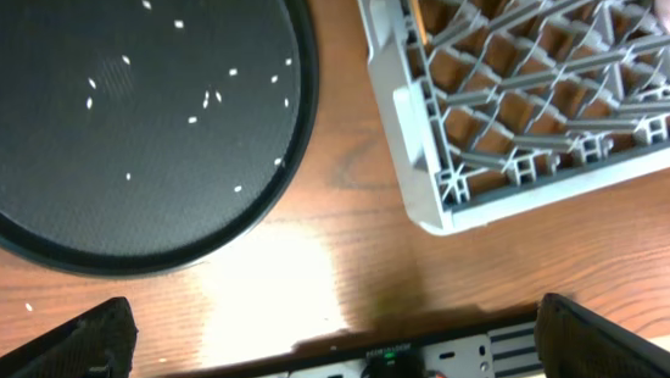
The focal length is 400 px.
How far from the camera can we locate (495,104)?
0.36m

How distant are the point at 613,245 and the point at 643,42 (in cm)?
19.9

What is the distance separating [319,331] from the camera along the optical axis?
0.40 meters

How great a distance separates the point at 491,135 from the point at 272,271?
24.7cm

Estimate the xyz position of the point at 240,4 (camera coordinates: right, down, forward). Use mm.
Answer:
(-83, -163, 346)

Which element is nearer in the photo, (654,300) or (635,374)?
(635,374)

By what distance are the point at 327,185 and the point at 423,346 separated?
0.18 metres

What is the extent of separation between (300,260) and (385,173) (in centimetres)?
11.8

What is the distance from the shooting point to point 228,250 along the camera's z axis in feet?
1.25

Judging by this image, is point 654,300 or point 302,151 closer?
point 302,151

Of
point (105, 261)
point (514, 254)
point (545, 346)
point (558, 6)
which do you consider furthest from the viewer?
point (514, 254)

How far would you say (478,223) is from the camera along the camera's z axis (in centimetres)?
36.0

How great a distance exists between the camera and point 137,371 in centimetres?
39.5

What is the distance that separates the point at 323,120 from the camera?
37.0cm

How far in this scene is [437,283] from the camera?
0.40 metres

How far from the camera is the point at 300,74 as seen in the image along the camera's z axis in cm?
35.9

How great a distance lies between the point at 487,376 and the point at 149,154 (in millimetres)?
386

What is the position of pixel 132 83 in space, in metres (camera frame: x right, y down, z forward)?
(-0.182, -0.094, 0.351)

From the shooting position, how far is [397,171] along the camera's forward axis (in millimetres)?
370

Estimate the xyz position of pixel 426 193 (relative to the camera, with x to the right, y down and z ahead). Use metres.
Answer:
(0.071, 0.003, 0.306)

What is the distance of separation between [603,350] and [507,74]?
0.34 metres

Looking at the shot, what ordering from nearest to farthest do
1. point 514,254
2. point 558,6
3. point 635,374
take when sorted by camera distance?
point 635,374 < point 558,6 < point 514,254

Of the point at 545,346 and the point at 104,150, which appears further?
the point at 104,150
